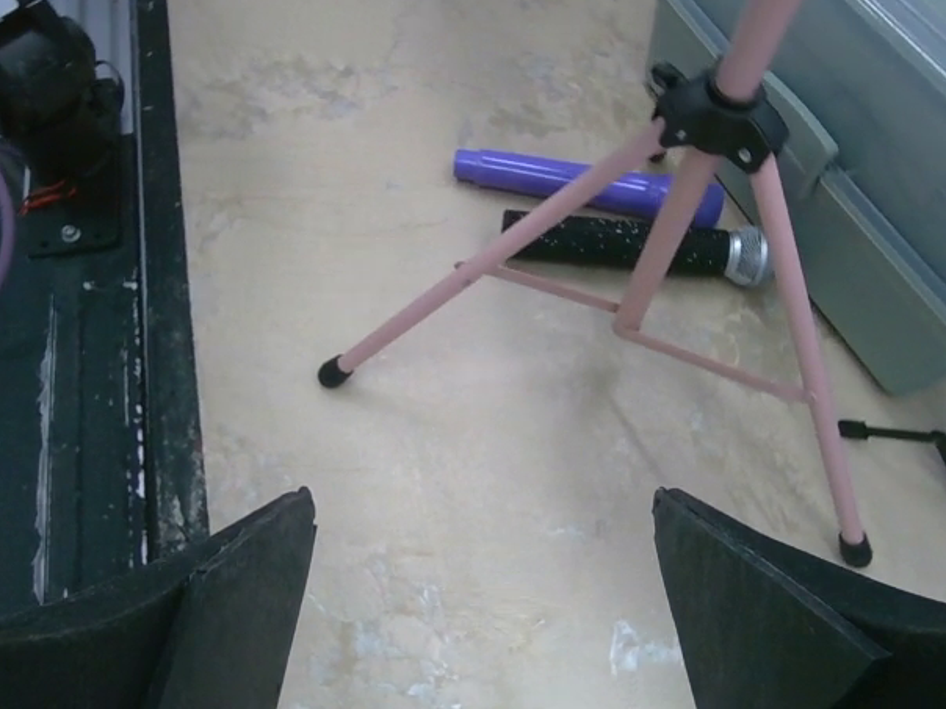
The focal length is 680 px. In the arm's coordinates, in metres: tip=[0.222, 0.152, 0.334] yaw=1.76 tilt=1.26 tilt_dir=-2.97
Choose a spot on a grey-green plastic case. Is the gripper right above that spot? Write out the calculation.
Grey-green plastic case: at (917, 193)
Where the gripper would land: (447, 656)
Error right in the picture ≈ 0.303 m
Error up in the picture ≈ 0.269 m
Picture right, in the arm's axes = (cos(yaw), sin(yaw)) = (cos(1.76), sin(1.76)) = (-0.188, 0.982)
Picture up, in the arm's axes = (-sin(yaw), cos(yaw)) = (-0.982, -0.188)
Move = error right × picture right + error up × picture up = 0.303 × (-0.188, 0.982) + 0.269 × (-0.982, -0.188) = (-0.321, 0.247) m
New position = tip + move = (0.222, 0.152) + (-0.321, 0.247) = (-0.099, 0.399) m
Length of the move = √((-0.321)² + 0.247²) = 0.405 m
Lined up (within 0.02 m)? 0.405 ≥ 0.02, so no
